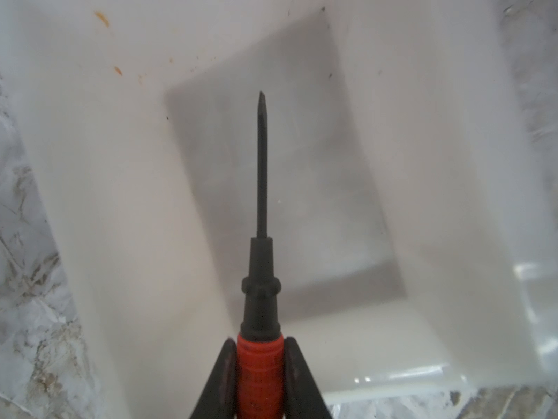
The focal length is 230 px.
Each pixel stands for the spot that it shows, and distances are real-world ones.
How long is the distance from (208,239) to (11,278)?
17.4cm

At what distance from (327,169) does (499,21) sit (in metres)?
0.097

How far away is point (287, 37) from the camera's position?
0.127 metres

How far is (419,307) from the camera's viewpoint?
5.03 inches

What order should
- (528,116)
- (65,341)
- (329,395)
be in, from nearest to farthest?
(528,116)
(329,395)
(65,341)

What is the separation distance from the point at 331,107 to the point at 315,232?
62 mm

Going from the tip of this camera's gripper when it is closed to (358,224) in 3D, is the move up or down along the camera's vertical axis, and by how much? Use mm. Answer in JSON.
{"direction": "up", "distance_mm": 45}

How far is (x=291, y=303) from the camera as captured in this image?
0.136m

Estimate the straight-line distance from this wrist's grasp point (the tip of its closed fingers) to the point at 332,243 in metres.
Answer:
0.062

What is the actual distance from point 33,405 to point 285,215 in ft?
0.835

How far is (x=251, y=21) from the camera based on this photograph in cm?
12.9

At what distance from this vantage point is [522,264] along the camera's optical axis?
121 mm

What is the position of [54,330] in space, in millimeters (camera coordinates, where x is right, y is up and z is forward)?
(-172, -87, 164)

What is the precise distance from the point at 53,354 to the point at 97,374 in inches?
1.60

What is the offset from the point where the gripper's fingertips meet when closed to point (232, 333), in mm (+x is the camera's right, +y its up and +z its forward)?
(-21, -20, 49)

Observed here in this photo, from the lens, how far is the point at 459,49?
11.9 cm

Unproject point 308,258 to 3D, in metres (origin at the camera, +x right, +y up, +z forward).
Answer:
(0.016, -0.026, 0.132)

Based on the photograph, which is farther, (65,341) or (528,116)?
(65,341)

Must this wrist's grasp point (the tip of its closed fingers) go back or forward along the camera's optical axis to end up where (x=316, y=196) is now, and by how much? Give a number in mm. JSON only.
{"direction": "forward", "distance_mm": 36}

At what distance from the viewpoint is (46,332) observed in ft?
0.542

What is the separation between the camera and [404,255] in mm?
126

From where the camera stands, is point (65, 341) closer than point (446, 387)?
No

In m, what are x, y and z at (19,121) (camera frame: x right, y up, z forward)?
(-0.189, 0.060, 0.157)

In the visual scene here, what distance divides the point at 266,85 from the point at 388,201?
3.43 inches

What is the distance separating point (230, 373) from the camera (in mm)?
73

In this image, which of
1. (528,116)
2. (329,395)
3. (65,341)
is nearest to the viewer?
(528,116)
